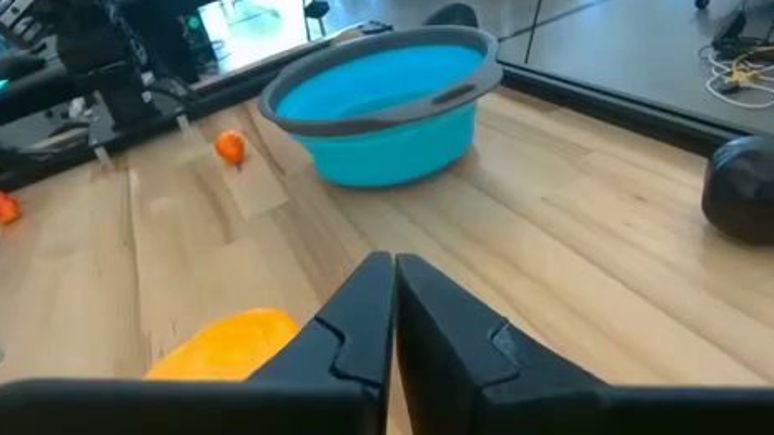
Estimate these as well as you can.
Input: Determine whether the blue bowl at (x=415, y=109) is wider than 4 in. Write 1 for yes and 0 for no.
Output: 1
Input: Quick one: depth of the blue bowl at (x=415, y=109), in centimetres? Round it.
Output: Roughly 36 cm from the viewpoint.
